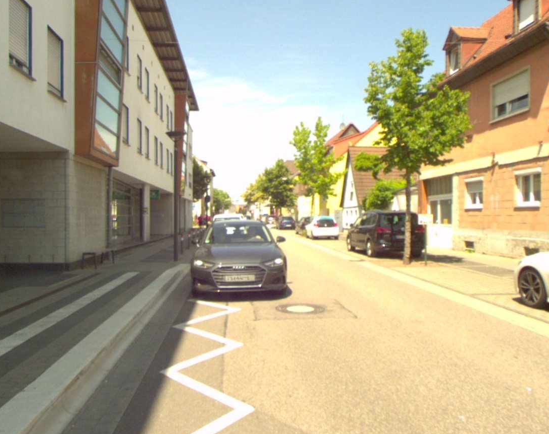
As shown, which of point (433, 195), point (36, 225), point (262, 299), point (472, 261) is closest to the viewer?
point (262, 299)

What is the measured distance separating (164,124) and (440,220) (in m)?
15.8

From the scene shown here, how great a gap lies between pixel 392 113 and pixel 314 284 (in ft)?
19.7

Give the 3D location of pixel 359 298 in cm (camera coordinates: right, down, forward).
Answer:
(167, 166, 947)

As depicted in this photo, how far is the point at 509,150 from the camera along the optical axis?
16.2 m

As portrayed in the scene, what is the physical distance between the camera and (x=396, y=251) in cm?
1598

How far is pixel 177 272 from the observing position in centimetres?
1230

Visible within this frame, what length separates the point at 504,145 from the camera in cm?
1650

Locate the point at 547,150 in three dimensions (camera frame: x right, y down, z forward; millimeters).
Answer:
(8064, -1960, 14347)

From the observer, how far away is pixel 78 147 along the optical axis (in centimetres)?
1132

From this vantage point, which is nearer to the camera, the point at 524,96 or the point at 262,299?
the point at 262,299

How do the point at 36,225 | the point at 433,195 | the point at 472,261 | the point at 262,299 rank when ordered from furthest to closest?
the point at 433,195
the point at 472,261
the point at 36,225
the point at 262,299

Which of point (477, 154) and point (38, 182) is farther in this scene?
point (477, 154)

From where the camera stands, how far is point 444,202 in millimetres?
21478

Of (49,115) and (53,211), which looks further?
(53,211)

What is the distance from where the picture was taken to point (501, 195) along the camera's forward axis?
54.7ft

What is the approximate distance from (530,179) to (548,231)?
6.03 feet

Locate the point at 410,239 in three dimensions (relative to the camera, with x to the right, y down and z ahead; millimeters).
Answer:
(4189, 724, 14714)

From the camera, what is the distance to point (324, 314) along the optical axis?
7.86m

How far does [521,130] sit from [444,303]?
29.7 ft

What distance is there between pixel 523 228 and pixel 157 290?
40.1 feet

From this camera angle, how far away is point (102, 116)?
13948 millimetres

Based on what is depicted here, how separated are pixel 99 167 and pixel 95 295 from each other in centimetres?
594
